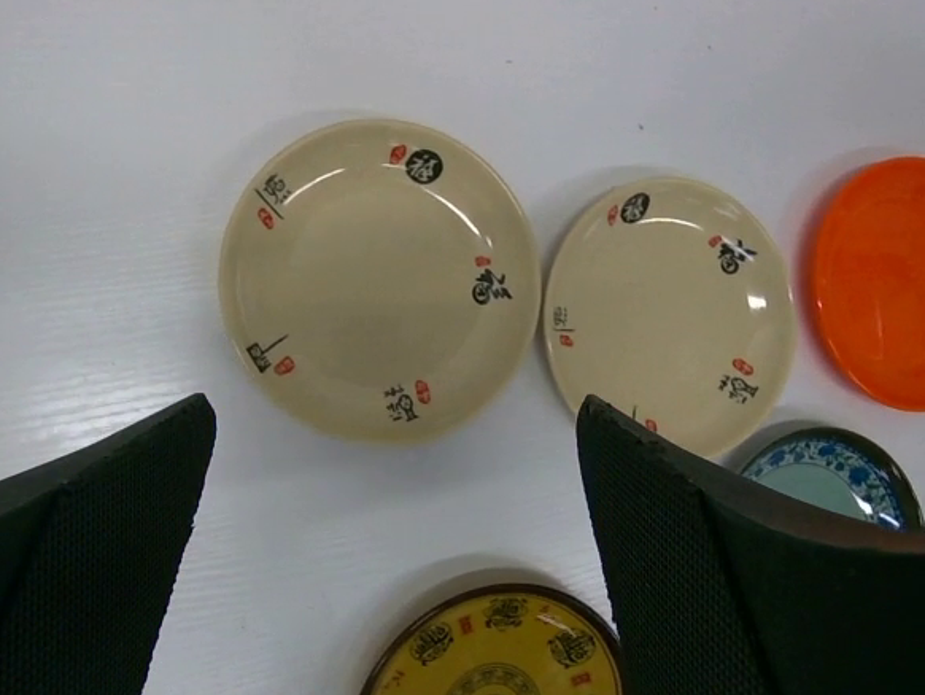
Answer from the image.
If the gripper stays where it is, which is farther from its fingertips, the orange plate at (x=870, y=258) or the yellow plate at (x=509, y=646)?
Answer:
The orange plate
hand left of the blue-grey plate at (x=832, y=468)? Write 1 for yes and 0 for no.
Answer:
1
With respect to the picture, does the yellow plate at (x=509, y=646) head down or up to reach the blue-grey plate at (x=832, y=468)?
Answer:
Up
